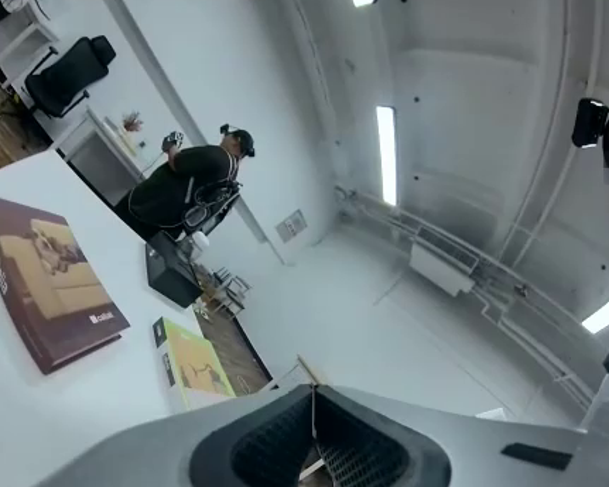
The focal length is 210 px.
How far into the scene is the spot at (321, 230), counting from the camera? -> 427 cm
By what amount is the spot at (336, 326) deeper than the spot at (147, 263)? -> 243 cm
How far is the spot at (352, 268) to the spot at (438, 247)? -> 151 cm
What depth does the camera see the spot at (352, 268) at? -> 359 cm
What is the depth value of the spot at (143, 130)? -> 202 cm
